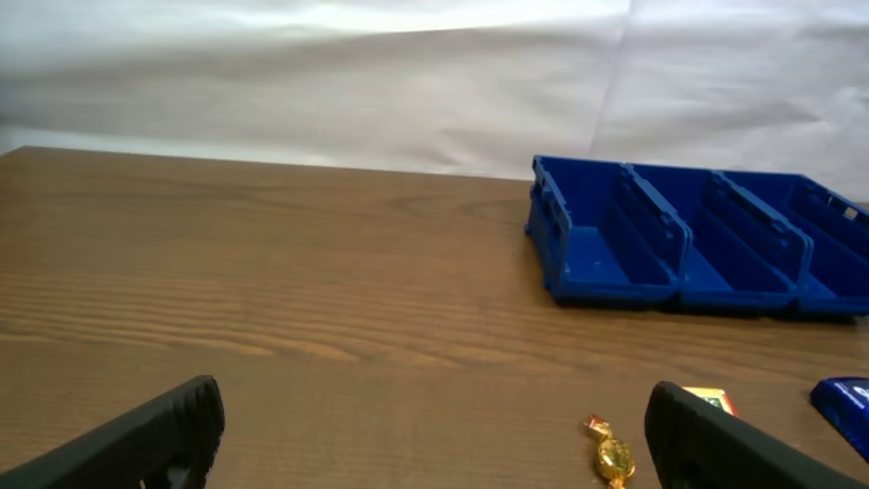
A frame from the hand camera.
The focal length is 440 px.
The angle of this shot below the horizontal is 33°.
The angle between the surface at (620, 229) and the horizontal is 88°.
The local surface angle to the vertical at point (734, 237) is 8°.
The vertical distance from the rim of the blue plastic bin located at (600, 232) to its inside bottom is 8 cm.
